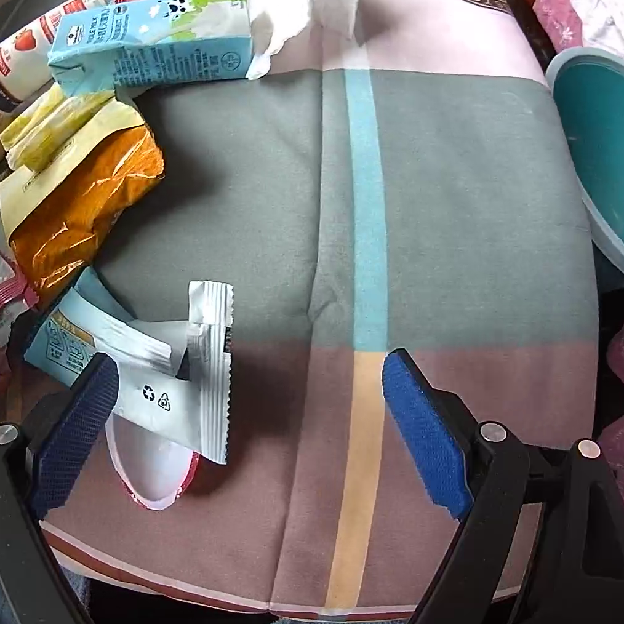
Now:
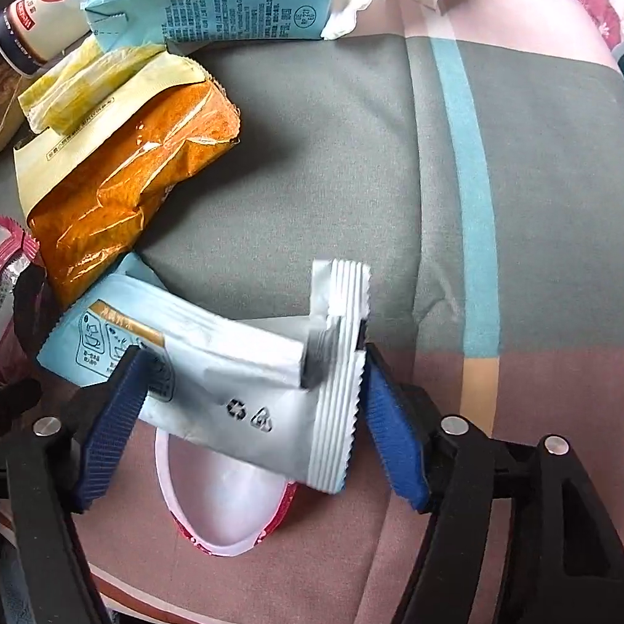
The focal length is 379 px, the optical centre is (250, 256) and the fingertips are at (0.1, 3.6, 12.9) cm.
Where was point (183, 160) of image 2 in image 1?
[124, 192]
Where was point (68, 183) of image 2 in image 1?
[40, 211]
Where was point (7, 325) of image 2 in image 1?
[3, 343]
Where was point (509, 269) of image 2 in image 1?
[401, 275]
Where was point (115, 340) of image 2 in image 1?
[68, 340]
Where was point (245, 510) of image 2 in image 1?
[170, 471]
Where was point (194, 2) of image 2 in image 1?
[136, 55]
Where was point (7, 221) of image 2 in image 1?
out of view
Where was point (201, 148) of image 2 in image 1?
[137, 182]
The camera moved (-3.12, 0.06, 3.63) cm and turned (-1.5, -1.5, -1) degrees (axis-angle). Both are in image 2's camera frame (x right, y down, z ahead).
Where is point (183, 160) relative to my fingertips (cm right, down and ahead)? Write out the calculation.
In image 1: (124, 192)
Lens distortion: too large to triangulate
Estimated depth ≈ 14.5 cm
Right of the camera ≈ -2.7 cm
Down from the camera ≈ -3.8 cm
Offset = (right, down, depth) − fingertips = (-2.7, -3.8, 14.5) − (0.1, 3.6, 12.9) = (-2.8, -7.4, 1.6) cm
Would the fingertips close on that exact spot? no
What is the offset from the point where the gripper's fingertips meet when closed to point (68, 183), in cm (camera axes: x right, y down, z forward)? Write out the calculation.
In image 1: (40, 211)
Lens distortion: too large to triangulate
Estimated depth ≈ 16.0 cm
Right of the camera ≈ -8.5 cm
Down from the camera ≈ -3.4 cm
Offset = (right, down, depth) − fingertips = (-8.5, -3.4, 16.0) − (0.1, 3.6, 12.9) = (-8.6, -7.0, 3.1) cm
Would the fingertips close on that exact spot? no
